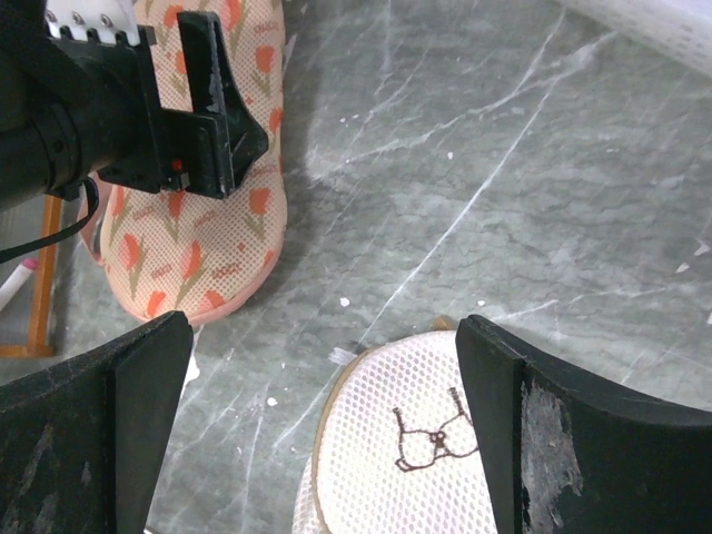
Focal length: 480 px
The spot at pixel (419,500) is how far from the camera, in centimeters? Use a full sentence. From the viewpoint of this photo, the spot at pixel (419,500) is 27.2 cm away.
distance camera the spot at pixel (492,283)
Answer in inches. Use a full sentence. The camera is separated from the spot at pixel (492,283) by 12.8 in.
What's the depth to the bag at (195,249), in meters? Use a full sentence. Measured from the camera, the bag at (195,249) is 0.354 m away.
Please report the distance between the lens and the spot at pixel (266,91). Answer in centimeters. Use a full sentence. The camera is separated from the spot at pixel (266,91) by 36.7 cm.
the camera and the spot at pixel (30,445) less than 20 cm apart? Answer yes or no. yes
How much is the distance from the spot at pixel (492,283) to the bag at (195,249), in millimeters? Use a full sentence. The real-world distance between the spot at pixel (492,283) and the bag at (195,249) is approximately 214 mm.
